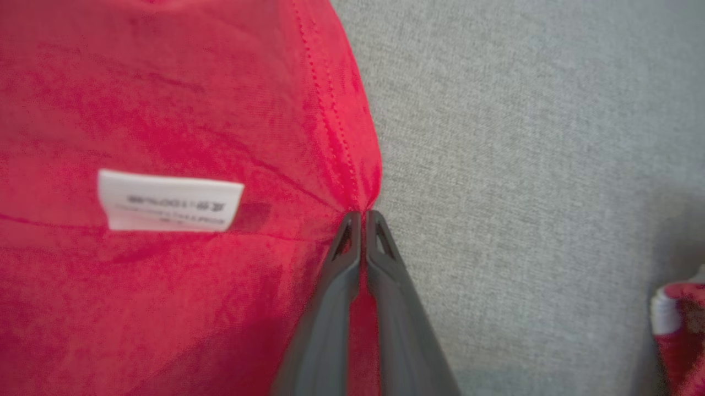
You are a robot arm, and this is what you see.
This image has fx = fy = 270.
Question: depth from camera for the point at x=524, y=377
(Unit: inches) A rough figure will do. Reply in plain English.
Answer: I'd say 4 inches.

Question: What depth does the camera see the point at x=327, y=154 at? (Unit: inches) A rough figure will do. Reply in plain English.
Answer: 4 inches or so.

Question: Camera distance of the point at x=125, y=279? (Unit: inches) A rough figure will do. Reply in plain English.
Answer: Estimated at 3 inches.

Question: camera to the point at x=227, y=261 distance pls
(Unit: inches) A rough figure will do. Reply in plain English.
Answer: Approximately 3 inches.

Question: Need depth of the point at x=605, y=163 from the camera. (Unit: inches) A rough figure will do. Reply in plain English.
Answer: About 5 inches.

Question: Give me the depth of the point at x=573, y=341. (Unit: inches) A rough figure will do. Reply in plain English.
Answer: Estimated at 4 inches.

